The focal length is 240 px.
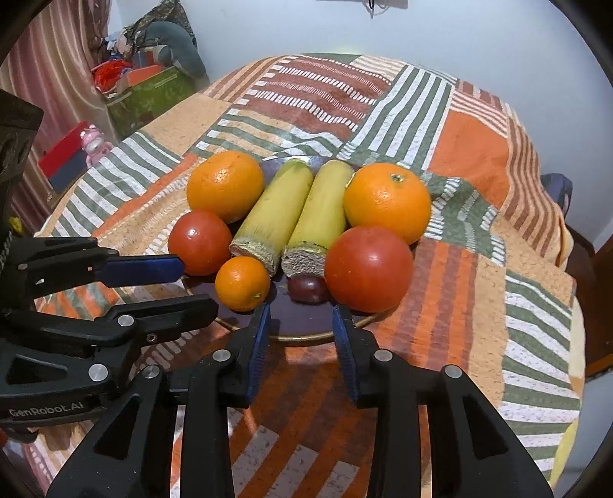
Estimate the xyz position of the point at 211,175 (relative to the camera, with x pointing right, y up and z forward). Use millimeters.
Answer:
(-67, 60, 166)

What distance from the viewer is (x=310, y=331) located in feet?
0.429

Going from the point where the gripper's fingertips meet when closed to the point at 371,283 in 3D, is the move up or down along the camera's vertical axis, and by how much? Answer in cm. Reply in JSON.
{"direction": "up", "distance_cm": 2.2}

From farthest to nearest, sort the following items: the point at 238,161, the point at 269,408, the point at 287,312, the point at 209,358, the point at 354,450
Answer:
the point at 238,161 → the point at 287,312 → the point at 269,408 → the point at 354,450 → the point at 209,358

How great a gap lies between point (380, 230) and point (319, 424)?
11.3 centimetres

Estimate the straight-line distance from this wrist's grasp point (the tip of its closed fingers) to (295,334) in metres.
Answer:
0.010

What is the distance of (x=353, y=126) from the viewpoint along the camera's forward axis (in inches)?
11.22

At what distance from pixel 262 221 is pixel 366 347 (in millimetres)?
109

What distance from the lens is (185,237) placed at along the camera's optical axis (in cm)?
14.6

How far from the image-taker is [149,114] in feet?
2.520

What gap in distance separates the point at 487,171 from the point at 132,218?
16.44 inches

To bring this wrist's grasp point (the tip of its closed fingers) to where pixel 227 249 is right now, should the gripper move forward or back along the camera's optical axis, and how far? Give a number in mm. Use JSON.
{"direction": "forward", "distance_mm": 27}

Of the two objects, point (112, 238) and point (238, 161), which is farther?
point (112, 238)

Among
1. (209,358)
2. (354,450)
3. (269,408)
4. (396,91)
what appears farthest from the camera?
(396,91)

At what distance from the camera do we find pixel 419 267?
160 millimetres

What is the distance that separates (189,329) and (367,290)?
0.299 feet

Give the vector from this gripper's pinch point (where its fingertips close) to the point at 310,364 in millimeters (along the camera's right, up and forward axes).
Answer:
(6, -31, 4)

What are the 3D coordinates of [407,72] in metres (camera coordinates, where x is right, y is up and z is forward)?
(0.203, 0.341, 0.313)

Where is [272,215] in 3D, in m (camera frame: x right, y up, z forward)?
(-0.019, 0.027, 0.164)

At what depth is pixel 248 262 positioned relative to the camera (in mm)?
139

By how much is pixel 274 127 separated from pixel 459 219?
25.5 cm

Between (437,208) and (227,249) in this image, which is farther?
(437,208)

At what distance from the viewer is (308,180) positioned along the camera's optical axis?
0.198 metres

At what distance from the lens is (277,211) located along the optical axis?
6.59 inches

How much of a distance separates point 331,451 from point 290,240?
131 mm

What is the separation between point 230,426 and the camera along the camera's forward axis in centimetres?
10.7

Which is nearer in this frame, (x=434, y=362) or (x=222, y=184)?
(x=434, y=362)
